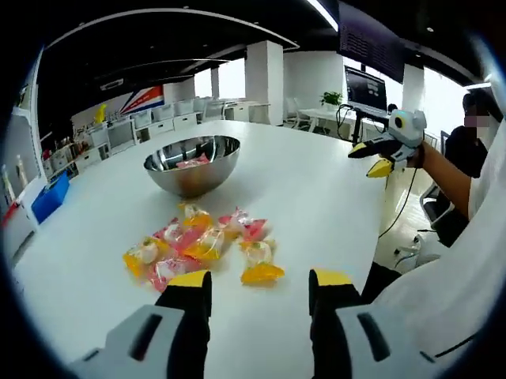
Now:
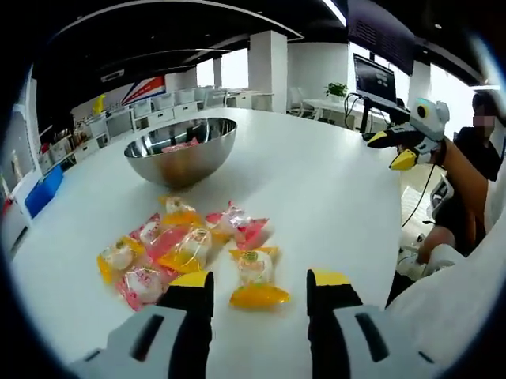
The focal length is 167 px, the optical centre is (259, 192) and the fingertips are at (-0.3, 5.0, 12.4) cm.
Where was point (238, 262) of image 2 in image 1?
[245, 251]
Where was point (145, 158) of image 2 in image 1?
[165, 172]
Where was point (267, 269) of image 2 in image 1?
[267, 254]
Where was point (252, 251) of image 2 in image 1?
[256, 242]
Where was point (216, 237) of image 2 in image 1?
[227, 234]
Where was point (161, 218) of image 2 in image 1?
[180, 221]
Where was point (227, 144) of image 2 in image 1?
[232, 160]
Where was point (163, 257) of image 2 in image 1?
[187, 249]
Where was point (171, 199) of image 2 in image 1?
[189, 205]
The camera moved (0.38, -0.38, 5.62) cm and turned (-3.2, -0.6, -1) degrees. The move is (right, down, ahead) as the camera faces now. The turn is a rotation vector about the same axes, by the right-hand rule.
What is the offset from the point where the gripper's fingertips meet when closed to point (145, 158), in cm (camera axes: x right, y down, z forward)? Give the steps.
Match in image 1: (165, 172)
Lens distortion: too large to triangulate
Estimated depth ≈ 16.5 cm
Right of the camera ≈ -13.7 cm
Down from the camera ≈ -4.1 cm
Offset = (right, down, depth) - fingertips = (-13.7, -4.1, 16.5) - (-0.3, 5.0, 12.4) = (-13.4, -9.1, 4.1) cm
Is that point where the fingertips would close? no
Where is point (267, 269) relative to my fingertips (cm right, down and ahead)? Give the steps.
Match in image 1: (267, 254)
Lens distortion: too large to triangulate
Estimated depth ≈ 13.0 cm
Right of the camera ≈ 0.7 cm
Down from the camera ≈ 6.5 cm
Offset = (right, down, depth) - fingertips = (0.7, 6.5, 13.0) - (-0.3, 5.0, 12.4) = (1.0, 1.5, 0.6) cm
Is that point where the fingertips would close? maybe
